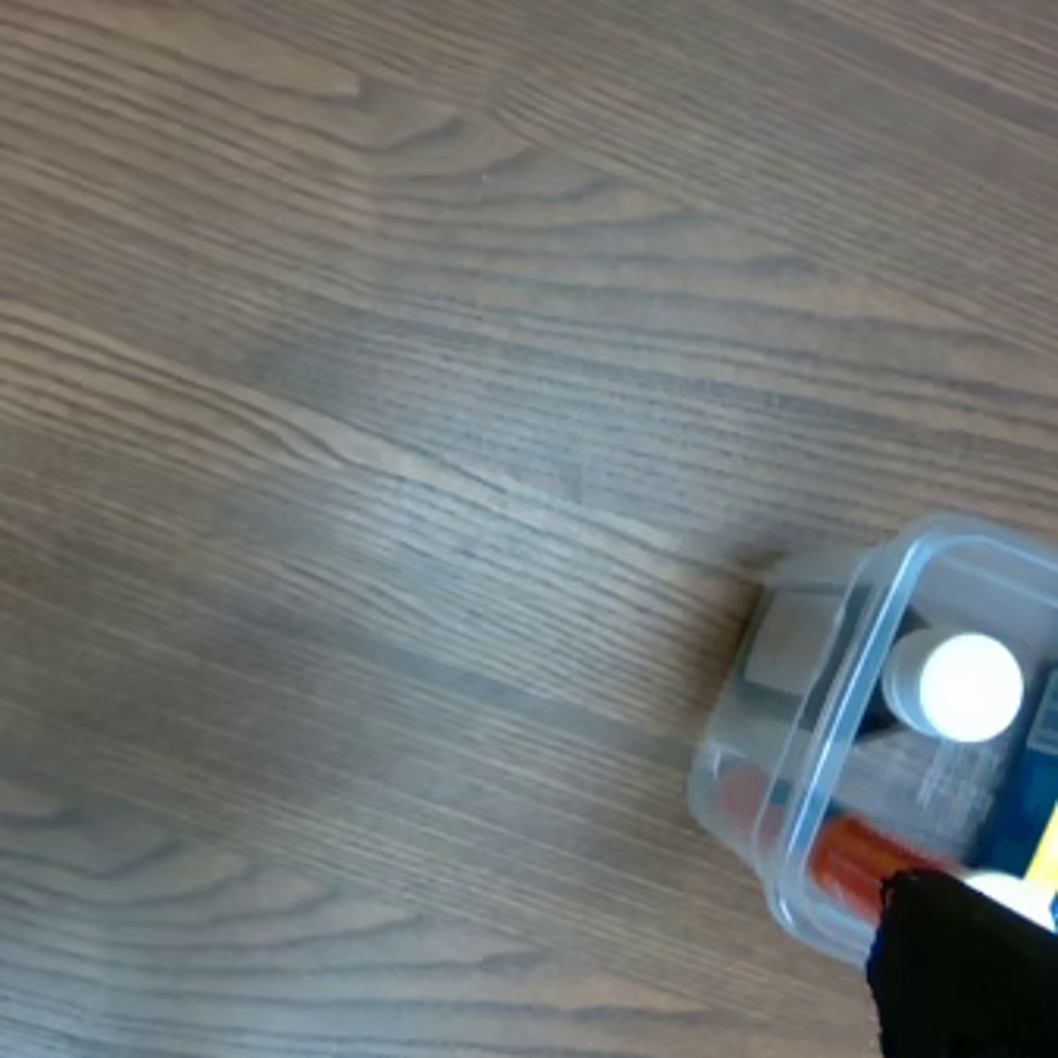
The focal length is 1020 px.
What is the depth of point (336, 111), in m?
0.368
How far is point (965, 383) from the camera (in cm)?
39.4
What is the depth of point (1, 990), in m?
0.358
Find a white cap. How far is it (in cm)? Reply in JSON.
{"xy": [950, 668], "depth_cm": 27.2}
